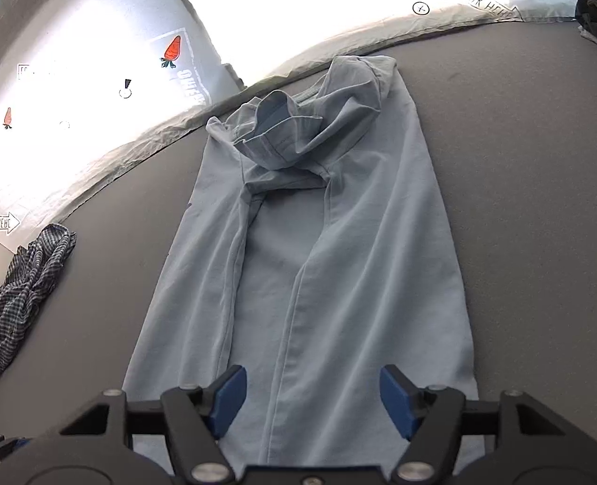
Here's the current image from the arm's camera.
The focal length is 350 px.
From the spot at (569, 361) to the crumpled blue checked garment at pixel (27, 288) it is 76.8 centimetres.
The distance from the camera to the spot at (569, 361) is 14.2 centimetres.
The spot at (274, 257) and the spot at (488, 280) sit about 17.1 centimetres from each other.
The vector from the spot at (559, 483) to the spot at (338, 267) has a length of 21.1 centimetres.
